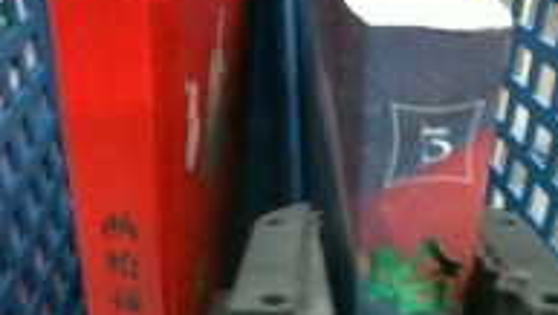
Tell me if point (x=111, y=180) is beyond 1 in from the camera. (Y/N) Y
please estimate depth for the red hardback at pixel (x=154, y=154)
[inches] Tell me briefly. 2.6 in from the camera.
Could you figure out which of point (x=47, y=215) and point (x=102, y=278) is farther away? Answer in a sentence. The more distant is point (x=47, y=215).
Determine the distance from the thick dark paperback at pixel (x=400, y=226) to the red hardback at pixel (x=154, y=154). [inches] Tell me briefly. About 1.1 in, straight-line.
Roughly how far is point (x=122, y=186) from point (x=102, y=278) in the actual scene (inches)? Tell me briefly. approx 0.5 in
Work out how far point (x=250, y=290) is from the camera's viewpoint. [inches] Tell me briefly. 3.0 in or so.
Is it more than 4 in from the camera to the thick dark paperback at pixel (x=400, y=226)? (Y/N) N
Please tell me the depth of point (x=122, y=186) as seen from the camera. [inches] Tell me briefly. About 2.6 in.
